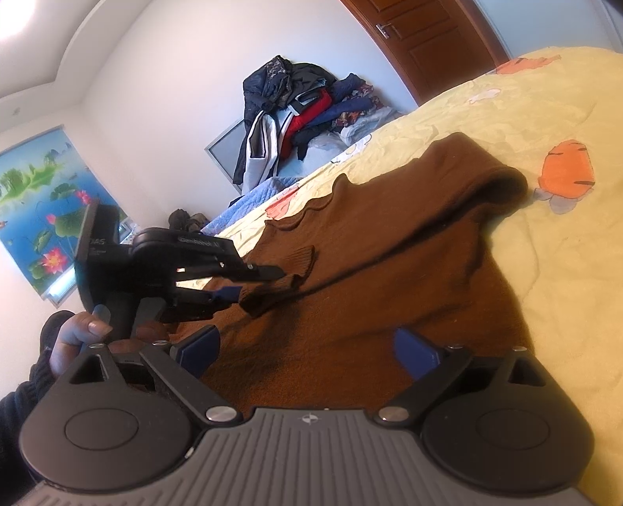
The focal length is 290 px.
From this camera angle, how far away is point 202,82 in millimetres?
2130

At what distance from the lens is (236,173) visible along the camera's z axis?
2.264 meters

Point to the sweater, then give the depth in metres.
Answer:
[391, 252], 0.220 metres

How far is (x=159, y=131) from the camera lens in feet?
7.842

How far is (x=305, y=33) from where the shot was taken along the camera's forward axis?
1838 mm

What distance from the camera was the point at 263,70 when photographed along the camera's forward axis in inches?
73.99

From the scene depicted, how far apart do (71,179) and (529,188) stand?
3027 millimetres

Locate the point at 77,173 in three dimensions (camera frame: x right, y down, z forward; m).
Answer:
(-2.184, -0.762, 2.031)

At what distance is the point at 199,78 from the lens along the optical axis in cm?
210.7

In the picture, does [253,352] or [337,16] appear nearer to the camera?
[253,352]

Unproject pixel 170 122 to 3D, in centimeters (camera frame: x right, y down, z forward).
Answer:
(-131.3, -122.9, 234.0)

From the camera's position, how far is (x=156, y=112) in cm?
229.1

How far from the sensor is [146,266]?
217 mm

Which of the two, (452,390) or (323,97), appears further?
(323,97)

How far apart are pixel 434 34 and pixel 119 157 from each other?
3174 millimetres

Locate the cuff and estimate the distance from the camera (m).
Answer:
(284, 280), 0.272 m

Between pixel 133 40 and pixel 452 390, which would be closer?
pixel 452 390

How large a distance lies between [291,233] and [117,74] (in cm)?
311.3

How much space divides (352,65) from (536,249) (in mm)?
2329
